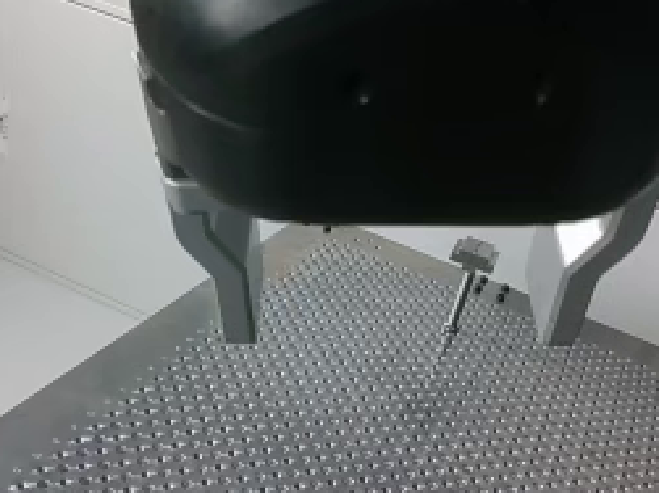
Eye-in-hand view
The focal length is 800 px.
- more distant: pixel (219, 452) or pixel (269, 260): Pixel (269, 260)
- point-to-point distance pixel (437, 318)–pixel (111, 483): 437 mm
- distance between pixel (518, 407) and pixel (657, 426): 152 mm
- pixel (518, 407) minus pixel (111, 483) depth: 203 mm
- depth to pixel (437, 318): 897 mm
